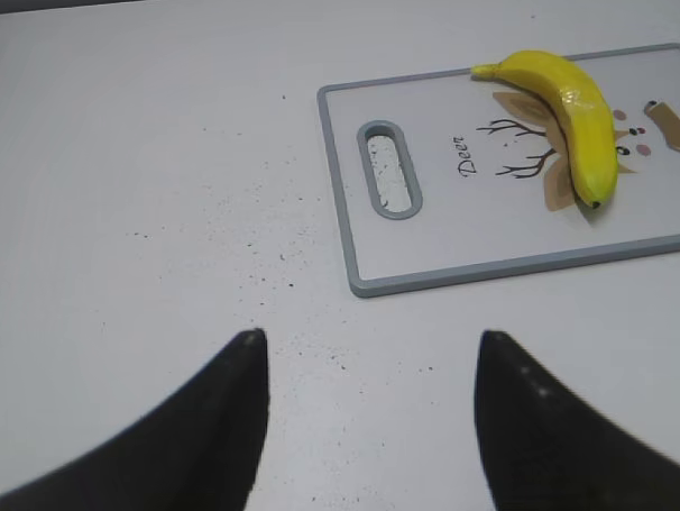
Input: Which do the jaws come closer to, the cutting board at x=370, y=276 or the slot handle at x=389, y=169?
Output: cutting board
